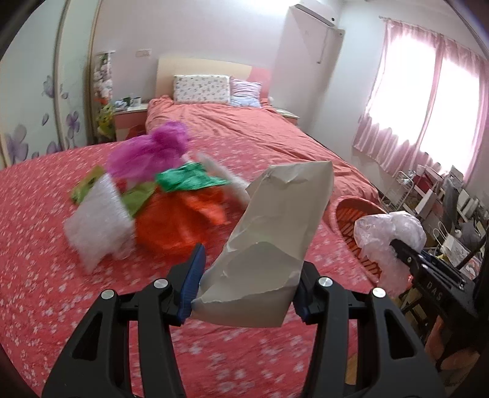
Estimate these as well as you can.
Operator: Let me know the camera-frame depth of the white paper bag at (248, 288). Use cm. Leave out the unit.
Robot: 8.1
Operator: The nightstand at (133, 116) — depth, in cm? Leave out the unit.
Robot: 161.1
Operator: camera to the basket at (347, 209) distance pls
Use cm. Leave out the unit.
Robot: 44.4
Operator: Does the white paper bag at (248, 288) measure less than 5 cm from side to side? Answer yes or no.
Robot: Yes
